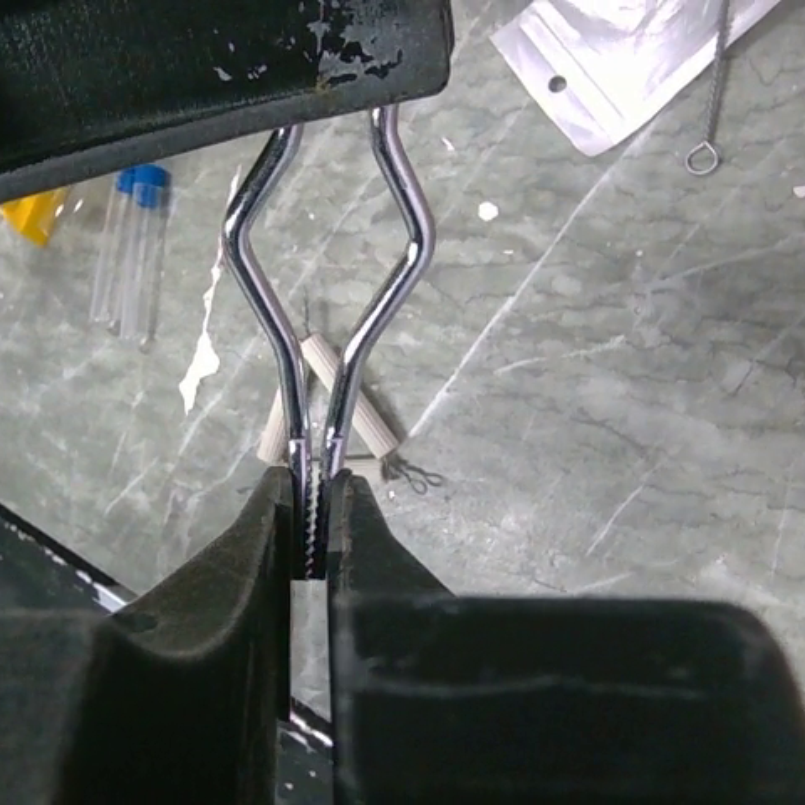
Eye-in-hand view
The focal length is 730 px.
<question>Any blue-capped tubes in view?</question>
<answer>yep</answer>
